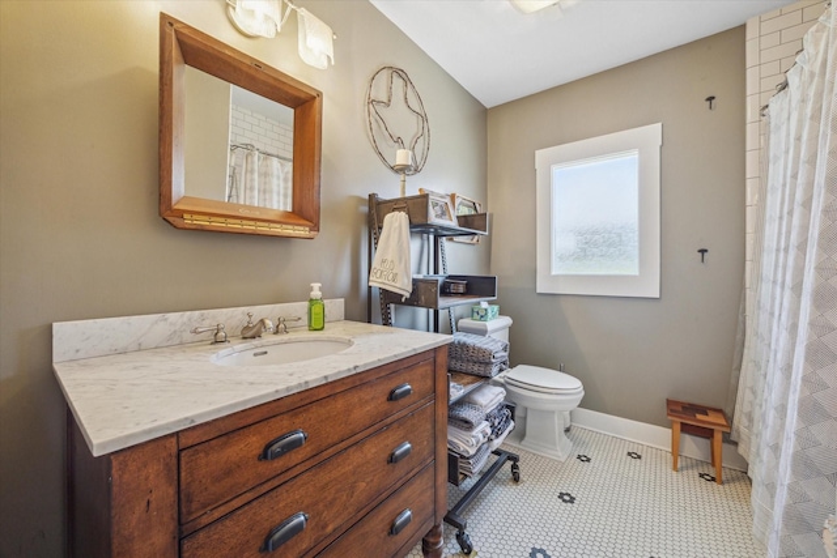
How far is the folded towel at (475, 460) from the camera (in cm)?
143.6
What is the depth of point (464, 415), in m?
1.48
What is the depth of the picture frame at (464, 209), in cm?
227.1
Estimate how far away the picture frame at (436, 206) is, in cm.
157.5
